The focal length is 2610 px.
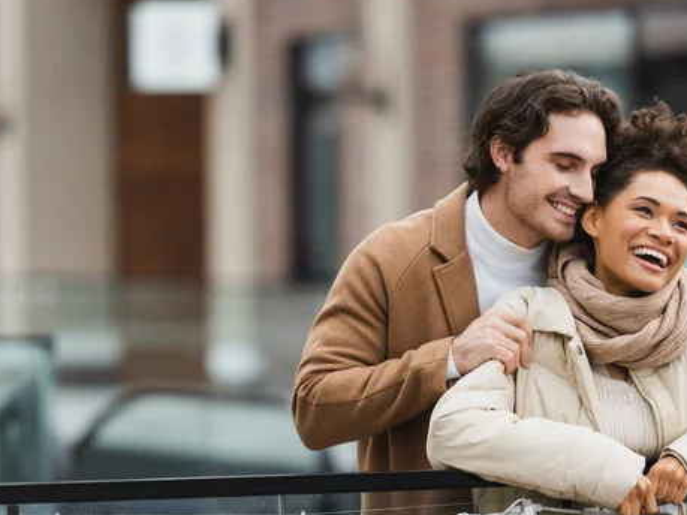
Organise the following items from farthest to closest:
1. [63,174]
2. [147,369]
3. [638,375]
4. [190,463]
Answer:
[63,174], [147,369], [190,463], [638,375]

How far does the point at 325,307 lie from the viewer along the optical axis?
5971 mm

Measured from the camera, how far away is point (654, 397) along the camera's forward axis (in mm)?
5277

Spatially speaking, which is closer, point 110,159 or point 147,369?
point 147,369

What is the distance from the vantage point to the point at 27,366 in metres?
13.0

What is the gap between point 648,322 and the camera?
523 cm

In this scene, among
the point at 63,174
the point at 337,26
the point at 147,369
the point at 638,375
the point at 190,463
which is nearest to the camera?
the point at 638,375

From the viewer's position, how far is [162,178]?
123ft

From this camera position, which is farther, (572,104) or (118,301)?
(118,301)

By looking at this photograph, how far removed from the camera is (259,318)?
24.7 m

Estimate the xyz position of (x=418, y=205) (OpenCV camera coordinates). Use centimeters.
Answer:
(77, -53, 2688)

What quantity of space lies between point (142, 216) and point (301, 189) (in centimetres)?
846

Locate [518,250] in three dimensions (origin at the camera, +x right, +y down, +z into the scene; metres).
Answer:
(0.39, -0.02, 5.83)

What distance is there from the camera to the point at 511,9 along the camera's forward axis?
2585 centimetres

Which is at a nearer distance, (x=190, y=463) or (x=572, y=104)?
(x=572, y=104)

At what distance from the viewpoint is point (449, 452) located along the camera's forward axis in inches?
201

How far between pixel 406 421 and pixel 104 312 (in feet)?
64.4

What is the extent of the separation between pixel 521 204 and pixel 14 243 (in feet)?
89.6

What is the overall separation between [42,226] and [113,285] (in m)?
2.99

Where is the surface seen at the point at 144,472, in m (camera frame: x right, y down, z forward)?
(-1.03, 1.11, 13.45)

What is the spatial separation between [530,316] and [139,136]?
32041 mm

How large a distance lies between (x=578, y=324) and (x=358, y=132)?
22389mm

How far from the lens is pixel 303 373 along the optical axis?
5811 mm
